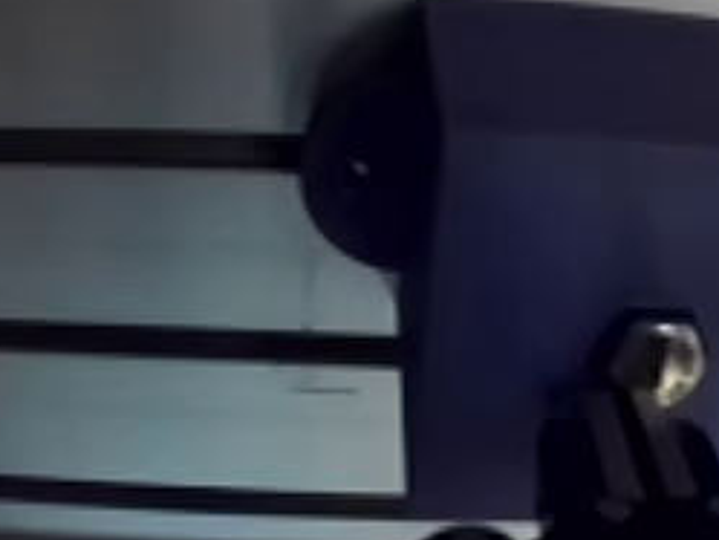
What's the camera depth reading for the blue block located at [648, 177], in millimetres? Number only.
162
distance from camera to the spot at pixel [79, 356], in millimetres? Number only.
265
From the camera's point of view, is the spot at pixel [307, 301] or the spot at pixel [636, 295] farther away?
spot at pixel [307, 301]
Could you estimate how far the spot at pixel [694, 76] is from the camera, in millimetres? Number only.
186
